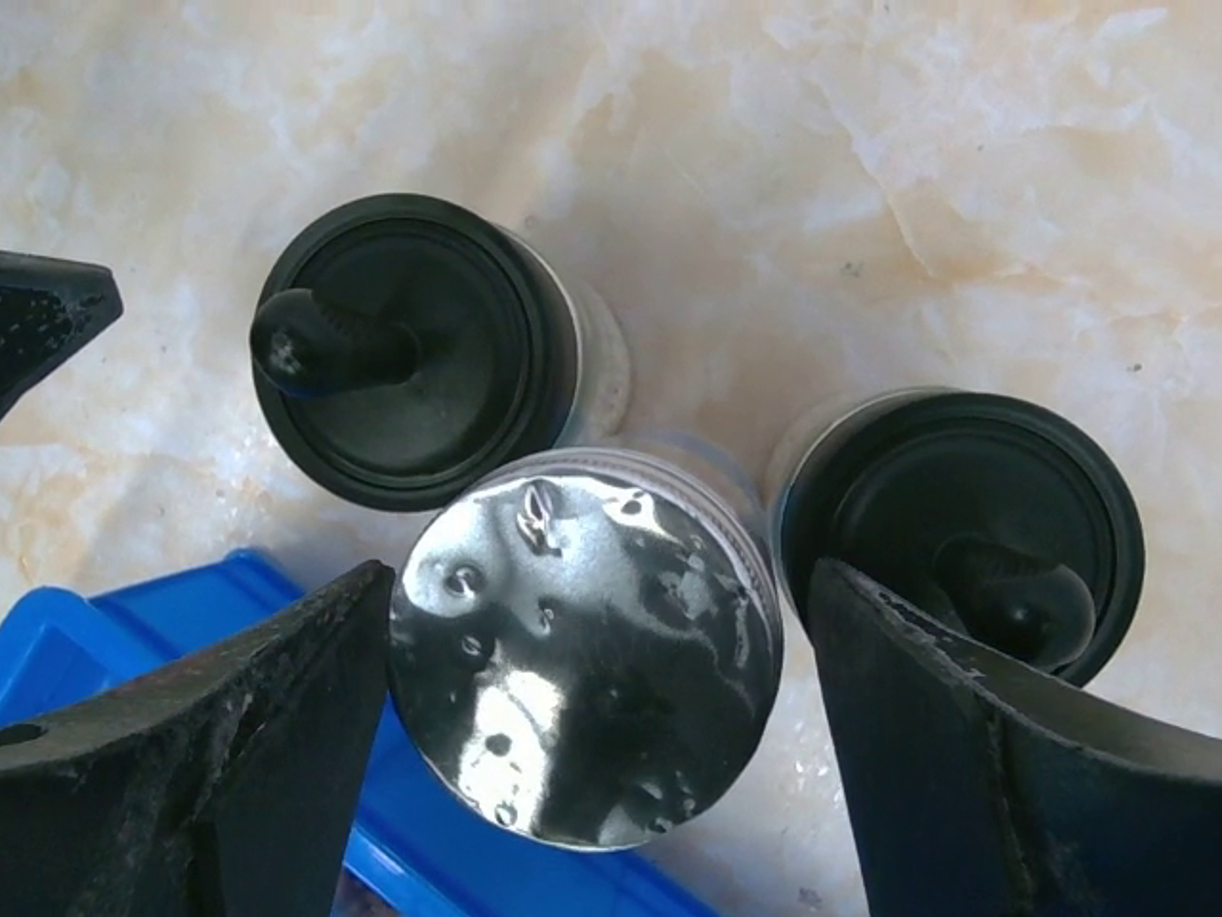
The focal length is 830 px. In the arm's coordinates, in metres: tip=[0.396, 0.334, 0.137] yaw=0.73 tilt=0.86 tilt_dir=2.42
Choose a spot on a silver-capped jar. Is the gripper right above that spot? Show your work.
Silver-capped jar: pixel (587, 629)
Spot straight below the gripper: (603, 578)
Offset right in the image ≈ 0.002 m
Offset up in the image ≈ -0.002 m
Image right, in the arm's axes = (cos(yaw), sin(yaw)) = (cos(0.73), sin(0.73)) = (0.745, 0.667)
Image up, in the arm's axes = (-sin(yaw), cos(yaw)) = (-0.667, 0.745)
Move = offset right · image right + offset up · image up = 0.002 · (0.745, 0.667) + (-0.002) · (-0.667, 0.745) = (0.003, 0.000) m
Target = tip + move = (0.396, 0.334) + (0.003, 0.000) = (0.399, 0.334) m
Length of the move = √(0.003² + 0.000²) = 0.003 m
Lined up (within 0.02 m)? 0.003 < 0.02, so yes
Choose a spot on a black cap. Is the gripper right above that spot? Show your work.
Black cap: pixel (413, 325)
Spot straight below the gripper: (603, 578)
Offset right in the image ≈ -0.038 m
Offset up in the image ≈ 0.046 m
Image right, in the arm's axes = (cos(yaw), sin(yaw)) = (cos(0.73), sin(0.73)) = (0.745, 0.667)
Image up, in the arm's axes = (-sin(yaw), cos(yaw)) = (-0.667, 0.745)
Move = offset right · image right + offset up · image up = -0.038 · (0.745, 0.667) + 0.046 · (-0.667, 0.745) = (-0.059, 0.009) m
Target = tip + move = (0.396, 0.334) + (-0.059, 0.009) = (0.337, 0.343) m
Length of the move = √((-0.059)² + 0.009²) = 0.060 m
Lined up (within 0.02 m)? 0.060 ≥ 0.02, so no
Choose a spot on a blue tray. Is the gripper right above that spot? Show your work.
Blue tray: pixel (75, 644)
Spot straight below the gripper: (603, 578)
Offset right in the image ≈ -0.143 m
Offset up in the image ≈ -0.028 m
Image right, in the arm's axes = (cos(yaw), sin(yaw)) = (cos(0.73), sin(0.73)) = (0.745, 0.667)
Image up, in the arm's axes = (-sin(yaw), cos(yaw)) = (-0.667, 0.745)
Move = offset right · image right + offset up · image up = -0.143 · (0.745, 0.667) + (-0.028) · (-0.667, 0.745) = (-0.088, -0.116) m
Target = tip + move = (0.396, 0.334) + (-0.088, -0.116) = (0.308, 0.218) m
Length of the move = √((-0.088)² + (-0.116)²) = 0.146 m
Lined up (within 0.02 m)? 0.146 ≥ 0.02, so no
